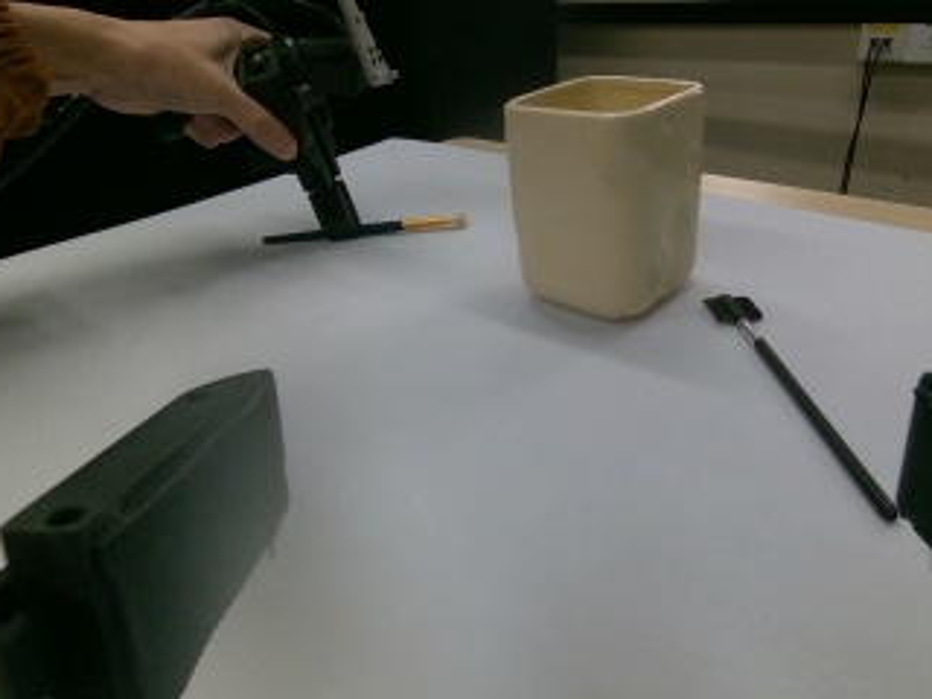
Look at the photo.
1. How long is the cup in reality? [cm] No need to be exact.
14 cm
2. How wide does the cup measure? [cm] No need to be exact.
10 cm
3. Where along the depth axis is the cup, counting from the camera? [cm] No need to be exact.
30 cm
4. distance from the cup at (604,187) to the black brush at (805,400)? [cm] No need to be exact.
13 cm
